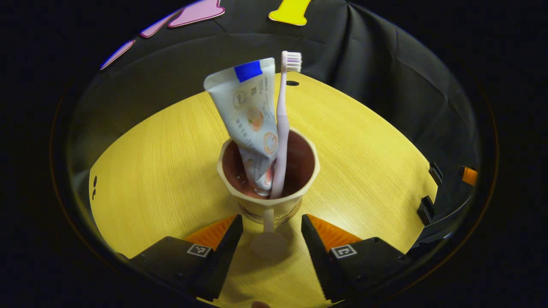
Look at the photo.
The surface at (329, 225) is at a depth of 110 millimeters.
Of the surface at (226, 247) and the desk at pixel (162, 170), the one with the larger depth is the desk at pixel (162, 170).
The distance from the camera to the surface at (196, 94) is 356 millimeters.
The surface at (344, 76) has a depth from the camera of 532 millimeters.
From the viewpoint of this photo, the surface at (174, 143) is 239 millimeters away.
The depth of the surface at (165, 117) is 294 millimeters.
